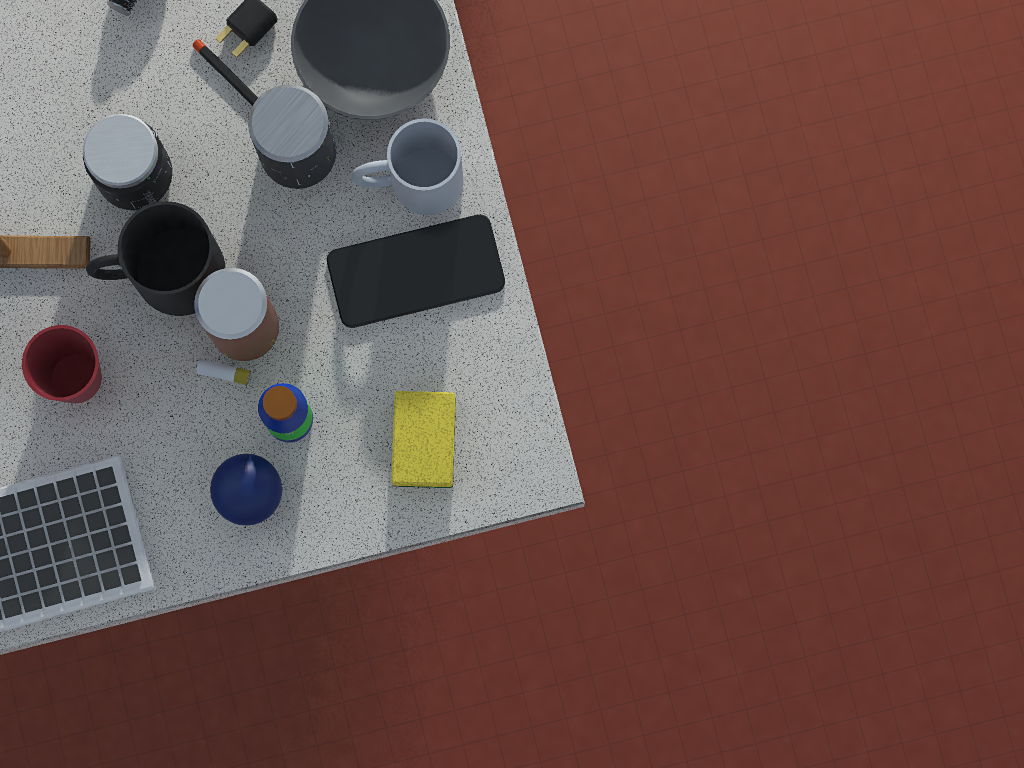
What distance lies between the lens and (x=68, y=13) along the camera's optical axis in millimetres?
2475

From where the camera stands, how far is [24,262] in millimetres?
2422

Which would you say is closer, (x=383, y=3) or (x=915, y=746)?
(x=383, y=3)

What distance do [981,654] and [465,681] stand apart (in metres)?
0.669

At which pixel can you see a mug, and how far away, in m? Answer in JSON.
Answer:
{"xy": [163, 256], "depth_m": 2.430}

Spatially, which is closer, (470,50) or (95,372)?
(95,372)

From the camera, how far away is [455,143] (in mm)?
2353

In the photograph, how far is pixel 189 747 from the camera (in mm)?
3285

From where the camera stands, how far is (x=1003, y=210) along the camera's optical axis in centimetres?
339.5

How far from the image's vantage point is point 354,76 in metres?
2.458

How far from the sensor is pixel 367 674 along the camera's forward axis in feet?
10.823

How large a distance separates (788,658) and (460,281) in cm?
106.9

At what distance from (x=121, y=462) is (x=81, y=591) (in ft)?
0.413

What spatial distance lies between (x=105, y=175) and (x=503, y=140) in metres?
1.133

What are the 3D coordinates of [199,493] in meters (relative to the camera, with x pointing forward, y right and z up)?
(2.396, -0.294, -0.103)

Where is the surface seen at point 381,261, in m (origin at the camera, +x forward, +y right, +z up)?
(2.424, -0.124, 0.117)

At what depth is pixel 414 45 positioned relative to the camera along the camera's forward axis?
8.075 ft
